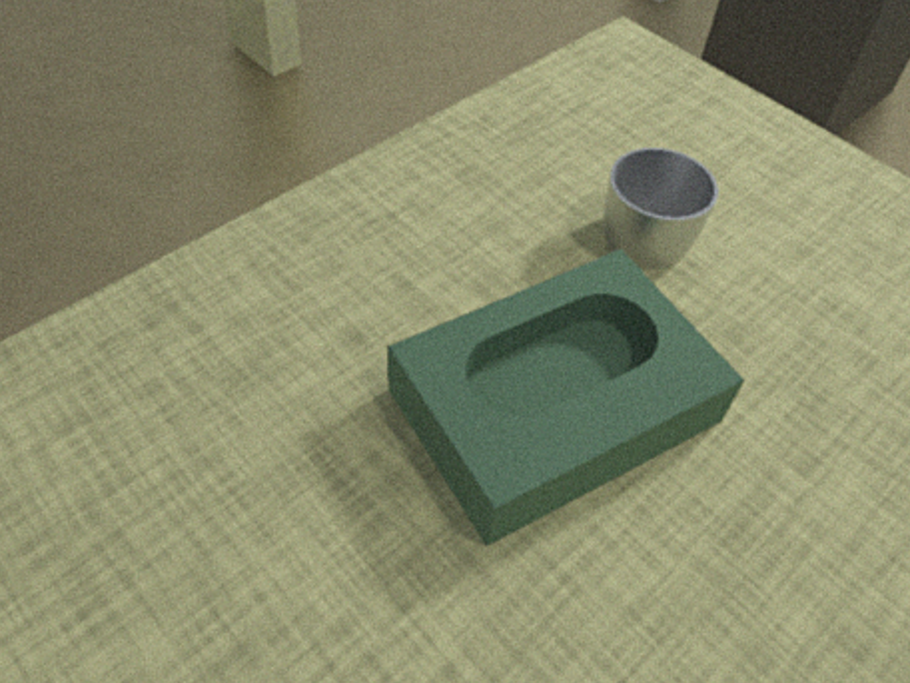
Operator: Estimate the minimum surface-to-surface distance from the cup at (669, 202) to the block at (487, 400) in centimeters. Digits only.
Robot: 1.9
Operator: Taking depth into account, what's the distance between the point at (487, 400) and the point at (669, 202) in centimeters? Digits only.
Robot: 16.1
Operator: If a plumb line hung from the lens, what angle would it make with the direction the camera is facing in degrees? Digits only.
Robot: 38
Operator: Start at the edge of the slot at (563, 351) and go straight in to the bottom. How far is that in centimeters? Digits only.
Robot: 1.9
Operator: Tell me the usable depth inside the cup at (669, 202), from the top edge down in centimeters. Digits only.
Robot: 3.6
